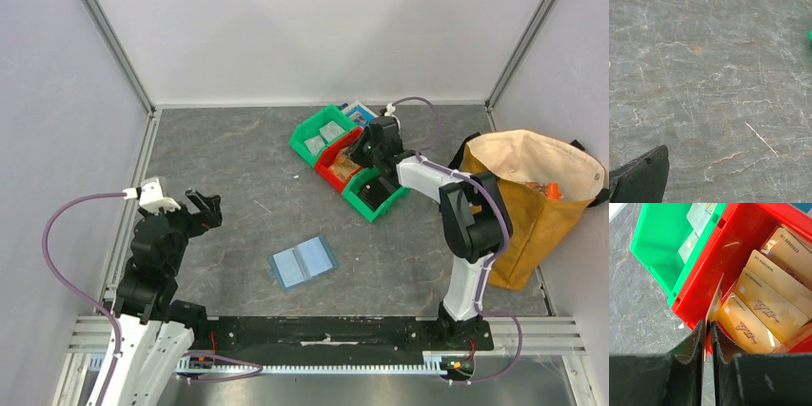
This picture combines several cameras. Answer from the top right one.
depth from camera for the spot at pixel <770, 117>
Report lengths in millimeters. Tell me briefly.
The estimated depth of the spot at pixel <770, 117> from the camera is 437mm.
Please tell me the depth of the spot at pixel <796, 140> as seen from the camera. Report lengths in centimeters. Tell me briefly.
The estimated depth of the spot at pixel <796, 140> from the camera is 42.8cm.
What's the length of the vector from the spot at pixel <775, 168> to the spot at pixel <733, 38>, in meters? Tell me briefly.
Between the spot at pixel <775, 168> and the spot at pixel <733, 38>, the distance is 0.226m.
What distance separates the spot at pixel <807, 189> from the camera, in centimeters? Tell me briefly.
The depth of the spot at pixel <807, 189> is 39.5cm.
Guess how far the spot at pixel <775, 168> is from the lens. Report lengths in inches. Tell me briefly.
In camera coordinates, the spot at pixel <775, 168> has a depth of 15.7in.
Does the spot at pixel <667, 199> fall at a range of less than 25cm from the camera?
No.
